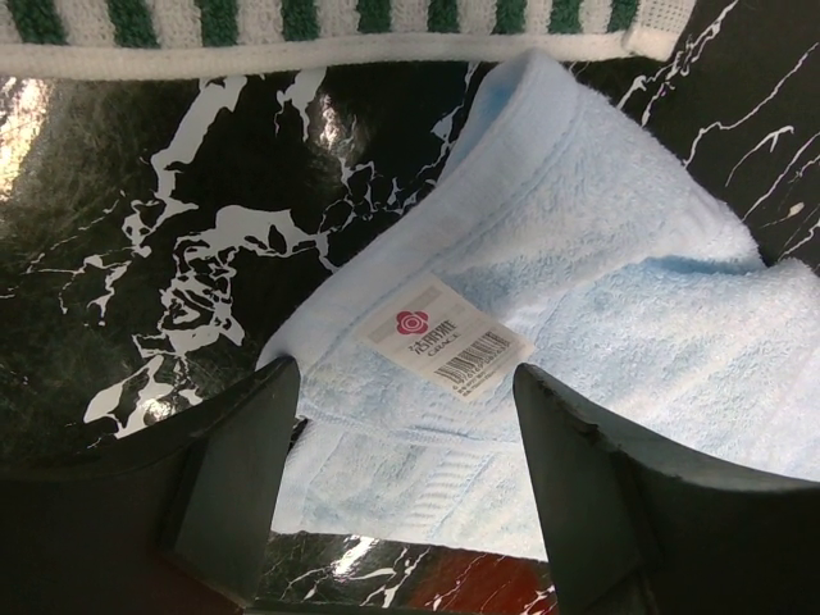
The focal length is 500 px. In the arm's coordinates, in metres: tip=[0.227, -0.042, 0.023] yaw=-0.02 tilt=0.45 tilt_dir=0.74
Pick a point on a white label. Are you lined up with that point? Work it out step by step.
White label: at (428, 329)
Where the gripper would land: (399, 366)
Offset right in the image ≈ 0.008 m
Offset up in the image ≈ 0.014 m
Image right, in the arm's axes = (cos(yaw), sin(yaw)) = (cos(-0.02), sin(-0.02)) = (1.000, -0.020)
Image up, in the arm's axes = (-sin(yaw), cos(yaw)) = (0.020, 1.000)
Move = offset right × image right + offset up × image up = 0.008 × (1.000, -0.020) + 0.014 × (0.020, 1.000) = (0.008, 0.014) m
Target = tip + move = (0.227, -0.042) + (0.008, 0.014) = (0.235, -0.028) m
Length of the move = √(0.008² + 0.014²) = 0.016 m
Lined up (within 0.02 m)? 0.016 < 0.02, so yes
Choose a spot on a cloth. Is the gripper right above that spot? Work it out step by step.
Cloth: at (561, 221)
Where the gripper would land: (399, 366)
Offset right in the image ≈ 0.036 m
Offset up in the image ≈ 0.050 m
Image right, in the arm's axes = (cos(yaw), sin(yaw)) = (cos(-0.02), sin(-0.02)) = (1.000, -0.020)
Image up, in the arm's axes = (-sin(yaw), cos(yaw)) = (0.020, 1.000)
Move = offset right × image right + offset up × image up = 0.036 × (1.000, -0.020) + 0.050 × (0.020, 1.000) = (0.037, 0.049) m
Target = tip + move = (0.227, -0.042) + (0.037, 0.049) = (0.264, 0.007) m
Length of the move = √(0.037² + 0.049²) = 0.061 m
Lined up (within 0.02 m)? 0.061 ≥ 0.02, so no
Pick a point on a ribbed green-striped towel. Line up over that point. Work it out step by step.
Ribbed green-striped towel: at (81, 39)
Where the gripper would land: (399, 366)
Offset right in the image ≈ -0.062 m
Offset up in the image ≈ 0.089 m
Image right, in the arm's axes = (cos(yaw), sin(yaw)) = (cos(-0.02), sin(-0.02)) = (1.000, -0.020)
Image up, in the arm's axes = (-sin(yaw), cos(yaw)) = (0.020, 1.000)
Move = offset right × image right + offset up × image up = -0.062 × (1.000, -0.020) + 0.089 × (0.020, 1.000) = (-0.060, 0.090) m
Target = tip + move = (0.227, -0.042) + (-0.060, 0.090) = (0.167, 0.048) m
Length of the move = √((-0.060)² + 0.090²) = 0.108 m
Lined up before the move (within 0.02 m)? 0.108 ≥ 0.02, so no
